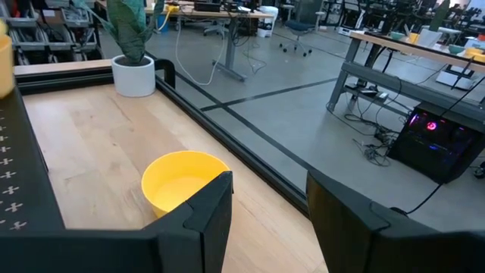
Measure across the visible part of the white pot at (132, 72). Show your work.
Real size ≈ 9.3 cm
Opposite edges: (113, 75), (154, 75)
Apparent size = 154 - 113 = 41 px
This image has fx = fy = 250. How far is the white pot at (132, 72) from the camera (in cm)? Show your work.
Depth = focal length × real size / apparent size = 250 × 9.3 / 41 = 56.7 cm
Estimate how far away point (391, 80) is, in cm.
230.4
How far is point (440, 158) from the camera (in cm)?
195.7
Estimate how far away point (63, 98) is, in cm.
53.7
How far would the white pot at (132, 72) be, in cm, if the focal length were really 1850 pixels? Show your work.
Depth = focal length × real size / apparent size = 1850 × 9.3 / 41 = 419.6 cm
